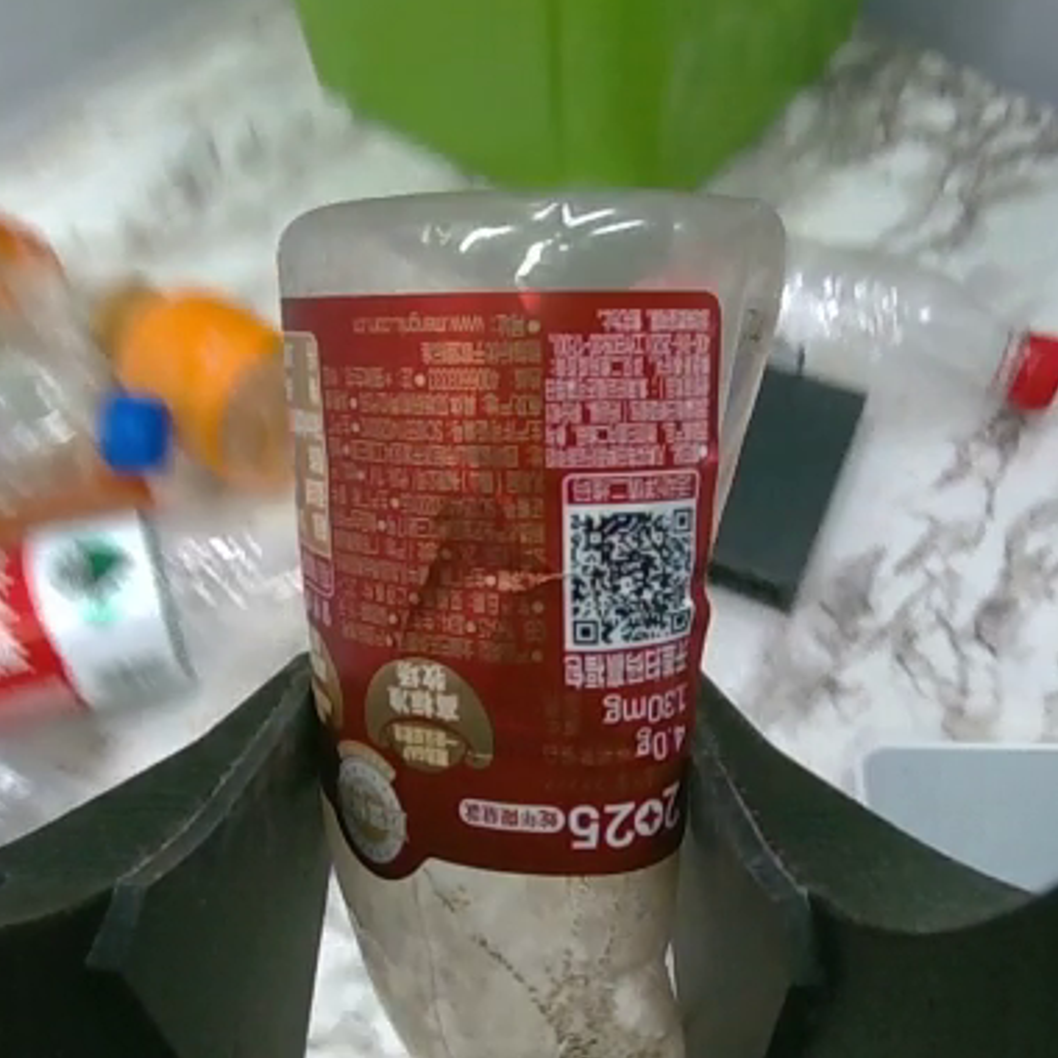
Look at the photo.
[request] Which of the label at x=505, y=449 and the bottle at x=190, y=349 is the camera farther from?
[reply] the bottle
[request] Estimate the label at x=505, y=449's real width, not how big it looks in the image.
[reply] 4.1 cm
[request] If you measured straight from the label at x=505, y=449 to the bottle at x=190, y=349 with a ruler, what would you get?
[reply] 36.8 cm
